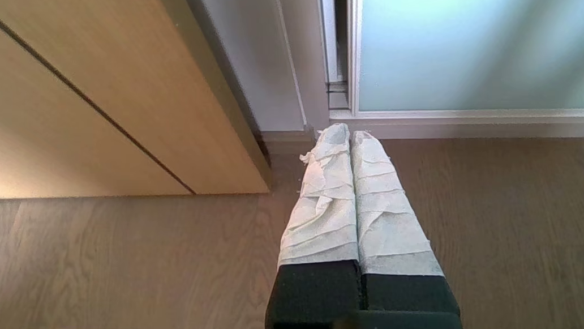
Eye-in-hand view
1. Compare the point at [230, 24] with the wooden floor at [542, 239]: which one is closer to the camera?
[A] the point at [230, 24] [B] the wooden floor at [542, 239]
[A] the point at [230, 24]
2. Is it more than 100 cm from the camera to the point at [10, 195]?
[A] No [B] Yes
[A] No
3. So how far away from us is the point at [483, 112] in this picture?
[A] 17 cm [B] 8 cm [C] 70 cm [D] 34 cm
[C] 70 cm
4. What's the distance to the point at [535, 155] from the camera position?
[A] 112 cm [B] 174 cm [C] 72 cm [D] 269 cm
[C] 72 cm
